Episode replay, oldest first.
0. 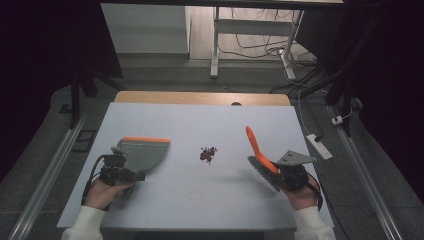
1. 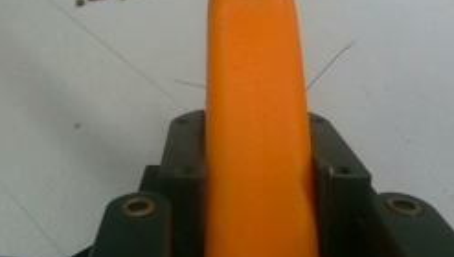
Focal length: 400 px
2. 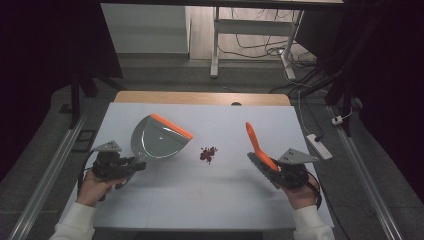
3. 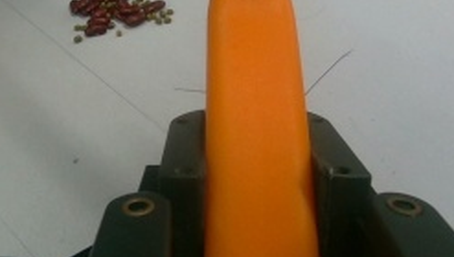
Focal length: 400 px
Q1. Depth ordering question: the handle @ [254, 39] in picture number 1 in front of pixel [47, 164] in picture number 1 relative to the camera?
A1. Yes

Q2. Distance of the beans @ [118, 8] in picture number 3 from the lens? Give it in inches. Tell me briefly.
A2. Its depth is about 11.0 inches.

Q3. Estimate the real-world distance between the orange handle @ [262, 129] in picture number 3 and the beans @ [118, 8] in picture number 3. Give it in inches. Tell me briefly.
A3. Approximately 9.0 inches.

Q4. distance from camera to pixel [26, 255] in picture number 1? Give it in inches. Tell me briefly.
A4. 6.6 inches or so.

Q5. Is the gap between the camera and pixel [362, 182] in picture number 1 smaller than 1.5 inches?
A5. No

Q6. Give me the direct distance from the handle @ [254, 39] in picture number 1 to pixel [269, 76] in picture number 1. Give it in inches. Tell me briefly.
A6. roughly 0.4 inches

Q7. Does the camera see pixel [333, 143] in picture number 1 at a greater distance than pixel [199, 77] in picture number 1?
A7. No

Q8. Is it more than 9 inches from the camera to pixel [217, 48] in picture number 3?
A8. No

